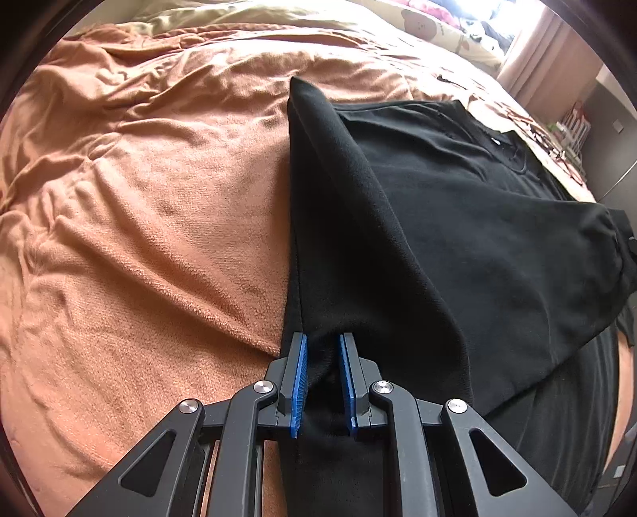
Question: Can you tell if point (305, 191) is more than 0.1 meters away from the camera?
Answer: Yes.

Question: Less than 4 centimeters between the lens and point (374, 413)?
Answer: No.

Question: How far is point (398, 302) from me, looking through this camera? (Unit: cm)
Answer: Around 12 centimeters.

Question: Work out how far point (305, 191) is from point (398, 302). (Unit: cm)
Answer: Around 9 centimeters.

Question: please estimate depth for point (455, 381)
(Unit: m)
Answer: Around 0.11 meters.

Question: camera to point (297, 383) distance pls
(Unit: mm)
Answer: Around 83 millimeters.

